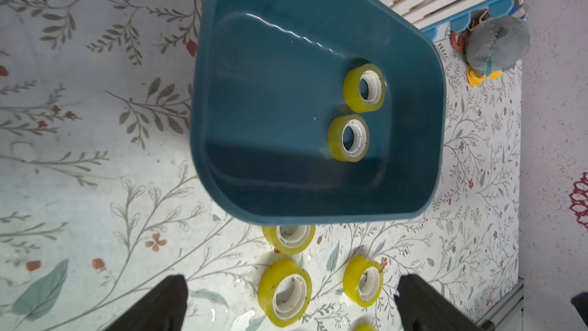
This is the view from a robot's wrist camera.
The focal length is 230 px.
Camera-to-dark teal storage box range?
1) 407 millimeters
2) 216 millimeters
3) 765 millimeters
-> 2) 216 millimeters
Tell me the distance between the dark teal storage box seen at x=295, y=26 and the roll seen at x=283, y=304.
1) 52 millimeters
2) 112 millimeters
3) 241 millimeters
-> 3) 241 millimeters
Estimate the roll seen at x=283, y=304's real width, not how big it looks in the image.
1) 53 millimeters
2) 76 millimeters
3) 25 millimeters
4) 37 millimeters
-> 1) 53 millimeters
